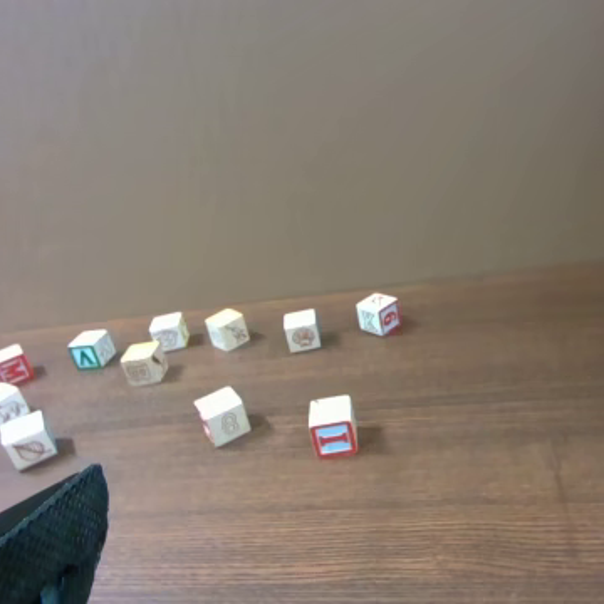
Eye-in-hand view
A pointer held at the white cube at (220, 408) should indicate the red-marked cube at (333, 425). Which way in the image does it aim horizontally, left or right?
right
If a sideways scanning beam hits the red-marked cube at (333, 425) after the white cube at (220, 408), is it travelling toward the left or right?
right
